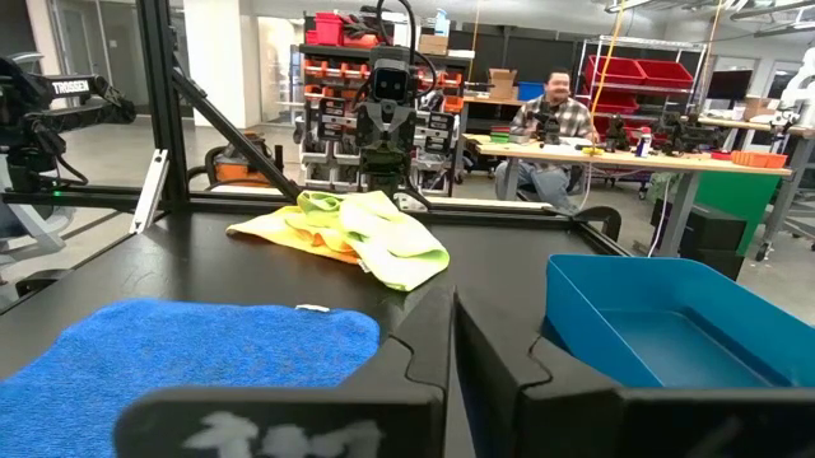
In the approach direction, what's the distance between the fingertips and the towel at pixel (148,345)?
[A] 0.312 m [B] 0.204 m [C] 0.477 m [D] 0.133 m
[B]
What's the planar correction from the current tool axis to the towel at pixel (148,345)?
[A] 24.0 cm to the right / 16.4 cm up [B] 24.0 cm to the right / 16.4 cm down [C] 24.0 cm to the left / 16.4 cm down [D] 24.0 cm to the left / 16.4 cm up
[C]
